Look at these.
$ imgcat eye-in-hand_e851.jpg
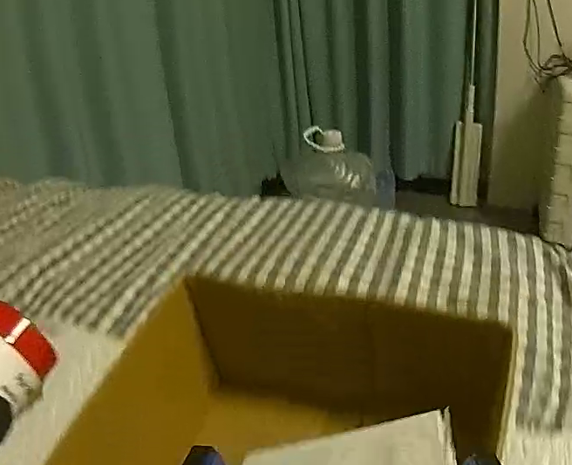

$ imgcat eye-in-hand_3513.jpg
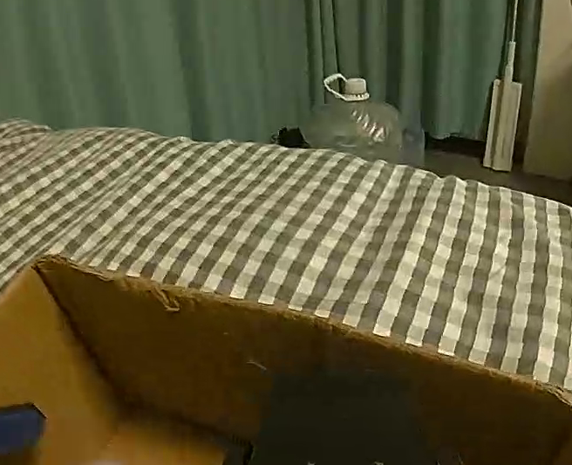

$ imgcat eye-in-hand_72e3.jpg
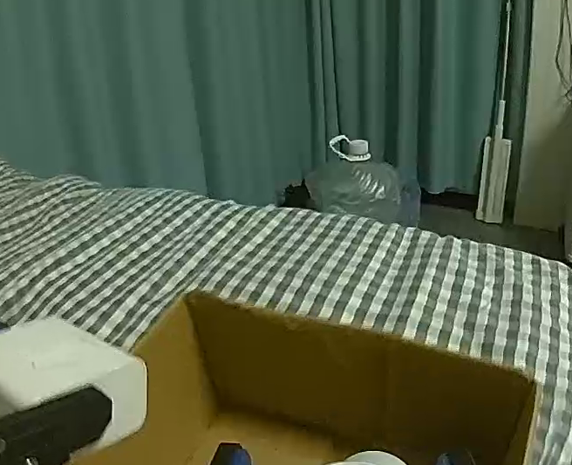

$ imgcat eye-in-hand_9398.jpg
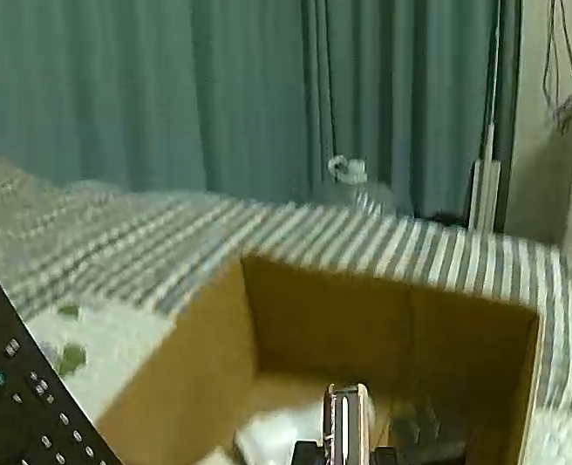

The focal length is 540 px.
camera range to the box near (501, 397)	0.36 metres.
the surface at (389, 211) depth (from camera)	1.76 metres.
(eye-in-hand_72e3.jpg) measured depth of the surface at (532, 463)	0.31 metres.
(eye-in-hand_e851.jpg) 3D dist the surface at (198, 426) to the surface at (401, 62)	2.02 metres.
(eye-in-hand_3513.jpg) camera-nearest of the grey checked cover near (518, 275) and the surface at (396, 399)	The surface at (396, 399).
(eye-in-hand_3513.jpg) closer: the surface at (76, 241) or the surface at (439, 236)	The surface at (439, 236).
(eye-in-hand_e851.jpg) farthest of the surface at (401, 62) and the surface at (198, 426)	The surface at (401, 62).
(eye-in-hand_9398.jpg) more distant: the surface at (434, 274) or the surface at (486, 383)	The surface at (434, 274).
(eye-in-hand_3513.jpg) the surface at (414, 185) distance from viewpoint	0.40 metres.
